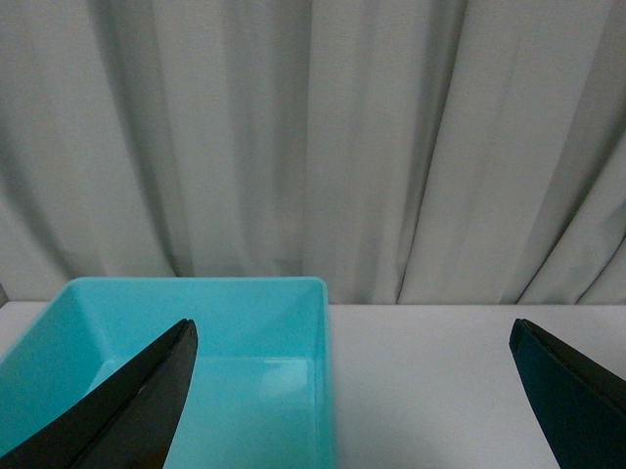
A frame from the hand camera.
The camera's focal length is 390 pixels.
What distance separates the spot at 101,165 from the camera? (in inches) Answer: About 14.8 inches.
How far is the spot at 451,49 located from the spot at 386,388? (in inches) Answer: About 13.0 inches.
So which is further, the spot at 63,125 or the spot at 540,16? Answer: The spot at 63,125.
Checking: how far is the spot at 98,136 from my camera right now? (in inches) Answer: About 14.1 inches.
Compute the depth of the spot at 386,388 in camera coordinates. (in inches) Answer: About 15.7 inches.
Quick check: how far is the spot at 540,16 from the spot at 98,136? (in inches) Answer: About 15.5 inches.
distance camera the spot at 77,159
(in inches) Answer: About 14.7 inches.
